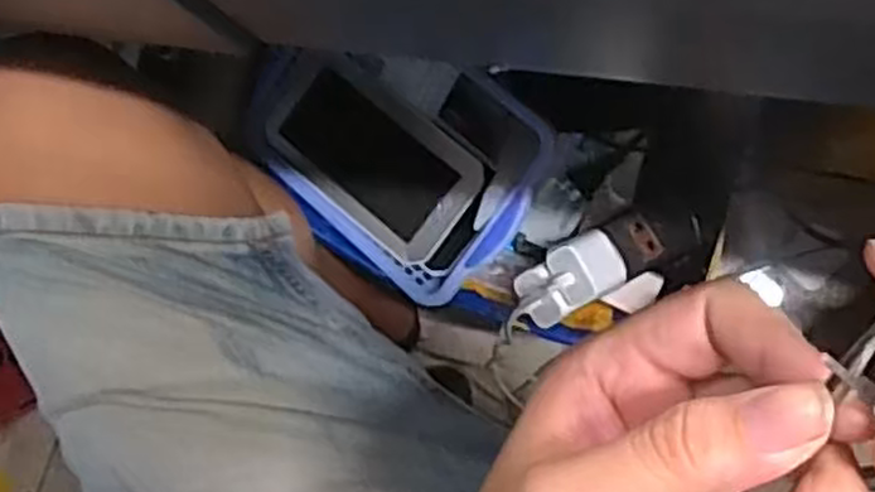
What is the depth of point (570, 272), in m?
0.63
